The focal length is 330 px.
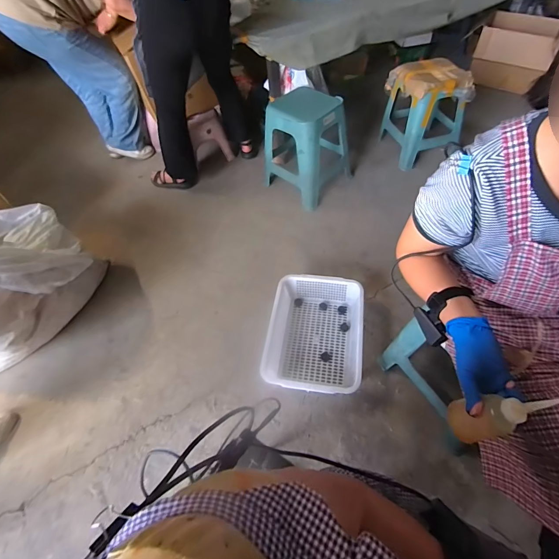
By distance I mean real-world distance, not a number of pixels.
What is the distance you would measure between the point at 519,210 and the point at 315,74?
1.501m

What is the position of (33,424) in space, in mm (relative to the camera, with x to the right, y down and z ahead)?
(-831, 481, 1247)

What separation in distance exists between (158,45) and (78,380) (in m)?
1.330

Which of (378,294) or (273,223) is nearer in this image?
(378,294)

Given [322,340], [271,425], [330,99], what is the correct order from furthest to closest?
[330,99] > [322,340] > [271,425]

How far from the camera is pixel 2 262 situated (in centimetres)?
110.9

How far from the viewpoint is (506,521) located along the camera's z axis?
939 mm

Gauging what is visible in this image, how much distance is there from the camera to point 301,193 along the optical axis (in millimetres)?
1592

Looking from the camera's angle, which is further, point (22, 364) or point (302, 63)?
point (302, 63)

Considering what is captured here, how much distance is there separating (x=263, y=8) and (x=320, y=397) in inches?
75.32

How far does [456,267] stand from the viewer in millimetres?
642

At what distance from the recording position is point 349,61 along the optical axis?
7.658 feet

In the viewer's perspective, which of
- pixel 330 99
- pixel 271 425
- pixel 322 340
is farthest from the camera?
pixel 330 99

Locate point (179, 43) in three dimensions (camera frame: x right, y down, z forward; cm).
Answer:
(-40.6, -96.8, 128.1)

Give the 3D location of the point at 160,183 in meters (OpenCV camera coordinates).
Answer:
(-0.656, -0.547, 1.837)

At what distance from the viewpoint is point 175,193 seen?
72.61 inches

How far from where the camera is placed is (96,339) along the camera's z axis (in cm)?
138.0

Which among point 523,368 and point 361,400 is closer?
point 523,368

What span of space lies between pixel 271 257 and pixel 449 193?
3.565 feet

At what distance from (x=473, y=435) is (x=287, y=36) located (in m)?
1.689

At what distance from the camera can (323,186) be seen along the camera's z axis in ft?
5.701

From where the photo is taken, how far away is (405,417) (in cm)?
113.0

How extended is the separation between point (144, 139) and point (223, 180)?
61.3 centimetres
